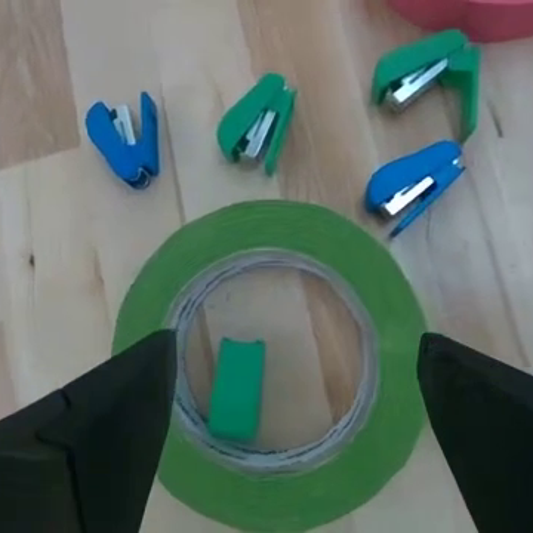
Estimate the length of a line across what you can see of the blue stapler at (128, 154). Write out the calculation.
True size ≈ 3.6 cm
Edge pixels: (119, 108), (135, 187)
Apparent size = √((135 − 119)² + (187 − 108)²) = 81 px
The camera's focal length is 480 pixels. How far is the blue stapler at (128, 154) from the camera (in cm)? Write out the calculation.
Depth = focal length × true size / apparent size = 480 × 3.6 / 81 = 21.3 cm
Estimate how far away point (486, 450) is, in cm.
7.8
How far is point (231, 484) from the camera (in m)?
0.174
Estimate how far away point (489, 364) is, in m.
0.085
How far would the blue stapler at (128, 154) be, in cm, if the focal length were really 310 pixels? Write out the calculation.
Depth = focal length × true size / apparent size = 310 × 3.6 / 81 = 13.8 cm
